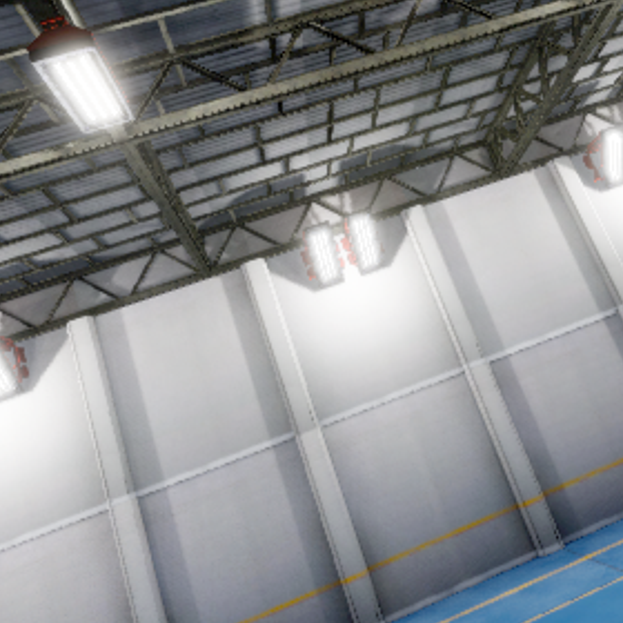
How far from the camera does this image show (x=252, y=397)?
1638 cm

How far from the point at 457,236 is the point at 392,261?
1.70 meters

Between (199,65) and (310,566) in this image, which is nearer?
(199,65)

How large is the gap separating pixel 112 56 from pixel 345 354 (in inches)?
354

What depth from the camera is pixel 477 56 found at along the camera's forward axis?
41.6ft

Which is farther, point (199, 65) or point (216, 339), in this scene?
point (216, 339)

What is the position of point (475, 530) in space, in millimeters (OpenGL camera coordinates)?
(3527, -4462, -15779)

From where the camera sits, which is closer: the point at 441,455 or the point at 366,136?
the point at 366,136

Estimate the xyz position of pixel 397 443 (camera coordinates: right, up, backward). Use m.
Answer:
(1.94, -2.74, -16.12)

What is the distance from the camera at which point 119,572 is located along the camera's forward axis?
15.8m

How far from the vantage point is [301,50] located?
10678mm

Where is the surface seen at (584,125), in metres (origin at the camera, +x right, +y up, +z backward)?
(7.14, 4.86, -17.47)

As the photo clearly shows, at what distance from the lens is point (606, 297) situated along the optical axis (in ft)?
54.4

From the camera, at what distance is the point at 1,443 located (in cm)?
1634

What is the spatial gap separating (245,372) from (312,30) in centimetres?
843

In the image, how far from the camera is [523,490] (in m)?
15.7

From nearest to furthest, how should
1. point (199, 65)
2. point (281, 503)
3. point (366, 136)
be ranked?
point (199, 65) → point (366, 136) → point (281, 503)

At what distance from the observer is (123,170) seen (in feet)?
42.1

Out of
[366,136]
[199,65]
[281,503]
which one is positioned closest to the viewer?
[199,65]

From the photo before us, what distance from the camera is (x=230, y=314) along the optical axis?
16.7 m

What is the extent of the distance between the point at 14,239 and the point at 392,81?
7.84m

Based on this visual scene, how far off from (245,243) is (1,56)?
8824 millimetres

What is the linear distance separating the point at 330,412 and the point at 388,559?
10.3 ft
